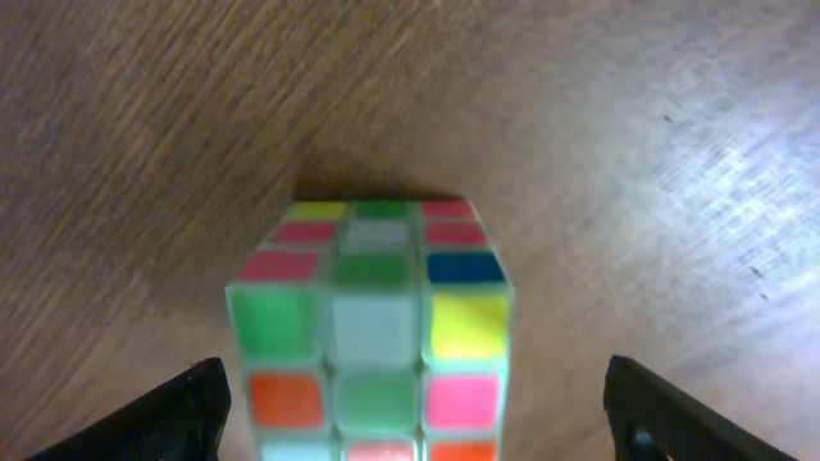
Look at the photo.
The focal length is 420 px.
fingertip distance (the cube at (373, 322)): 23 millimetres
